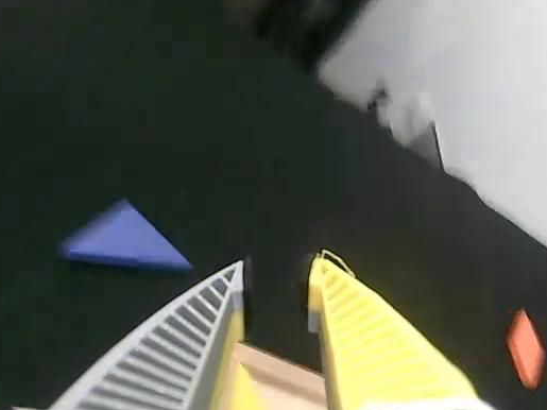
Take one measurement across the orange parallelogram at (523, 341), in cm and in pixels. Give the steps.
Real size ≈ 6.2 cm
Edges: (514, 315), (538, 385)
Size in pixels = √((538 - 514)² + (385 - 315)²) = 74 px
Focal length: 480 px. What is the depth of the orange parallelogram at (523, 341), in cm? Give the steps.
Depth = focal length × real size / size in pixels = 480 × 6.2 / 74 = 40.2 cm
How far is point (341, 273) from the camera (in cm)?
13.0
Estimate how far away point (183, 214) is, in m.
0.299
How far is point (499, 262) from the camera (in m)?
0.481
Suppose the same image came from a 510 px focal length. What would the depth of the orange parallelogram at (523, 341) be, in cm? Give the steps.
Depth = focal length × real size / size in pixels = 510 × 6.2 / 74 = 42.7 cm
